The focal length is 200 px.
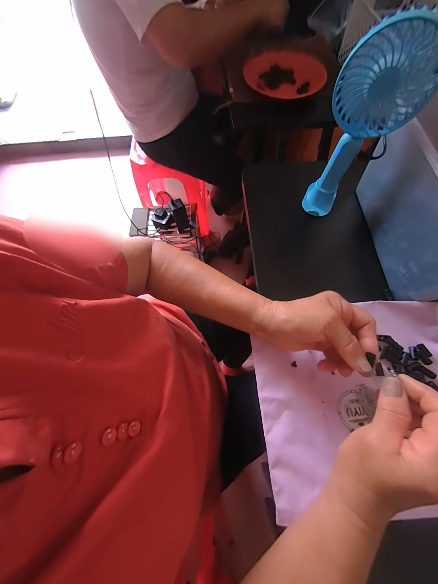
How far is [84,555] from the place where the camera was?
5.14 inches

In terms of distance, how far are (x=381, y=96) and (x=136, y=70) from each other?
0.669m

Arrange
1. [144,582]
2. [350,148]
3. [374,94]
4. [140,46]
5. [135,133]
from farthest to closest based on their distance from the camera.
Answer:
[135,133] > [140,46] > [350,148] > [374,94] > [144,582]

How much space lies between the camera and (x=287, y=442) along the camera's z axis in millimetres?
252

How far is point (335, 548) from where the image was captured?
0.568 feet

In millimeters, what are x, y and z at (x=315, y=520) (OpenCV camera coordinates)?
(91, 215, 192)

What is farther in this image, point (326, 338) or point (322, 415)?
point (322, 415)

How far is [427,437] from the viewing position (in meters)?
0.159

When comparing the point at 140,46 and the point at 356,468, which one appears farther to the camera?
the point at 140,46

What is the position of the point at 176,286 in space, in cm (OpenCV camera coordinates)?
(-6.2, -0.8, 29.7)

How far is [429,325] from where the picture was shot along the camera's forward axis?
0.282m

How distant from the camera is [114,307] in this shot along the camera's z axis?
0.660ft

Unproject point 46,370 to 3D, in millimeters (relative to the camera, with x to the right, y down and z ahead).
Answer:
(-119, 54, 141)

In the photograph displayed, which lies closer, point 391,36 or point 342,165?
point 391,36

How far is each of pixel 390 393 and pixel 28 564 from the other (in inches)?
11.30

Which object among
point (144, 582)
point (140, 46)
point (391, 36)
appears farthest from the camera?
point (140, 46)

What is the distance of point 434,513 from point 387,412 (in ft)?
0.546

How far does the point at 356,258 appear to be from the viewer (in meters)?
0.437

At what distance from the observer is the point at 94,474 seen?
6.03 inches

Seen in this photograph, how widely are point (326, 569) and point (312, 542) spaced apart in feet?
0.053

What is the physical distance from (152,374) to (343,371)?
21.1 centimetres

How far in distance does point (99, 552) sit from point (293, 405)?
222mm

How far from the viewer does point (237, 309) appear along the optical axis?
264 mm
